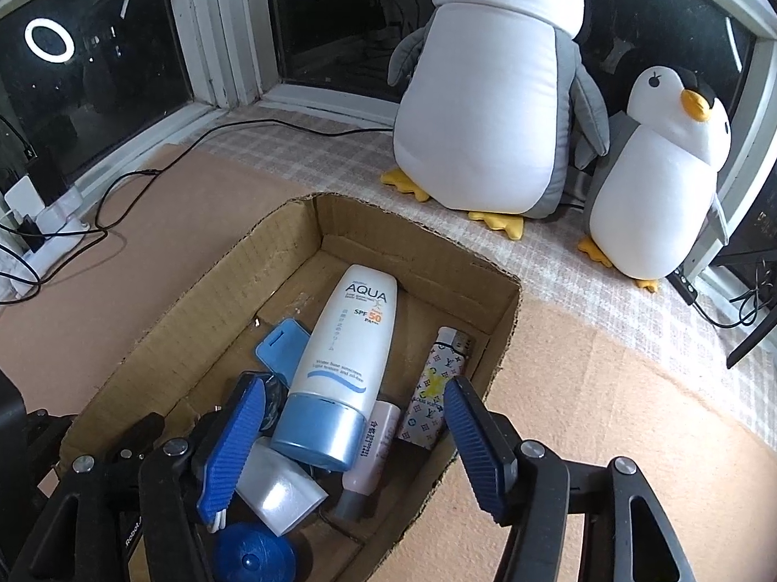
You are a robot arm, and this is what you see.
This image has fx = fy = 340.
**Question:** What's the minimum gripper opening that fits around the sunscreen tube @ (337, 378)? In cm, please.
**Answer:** 4.6 cm

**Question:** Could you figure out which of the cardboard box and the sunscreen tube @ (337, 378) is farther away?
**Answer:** The cardboard box

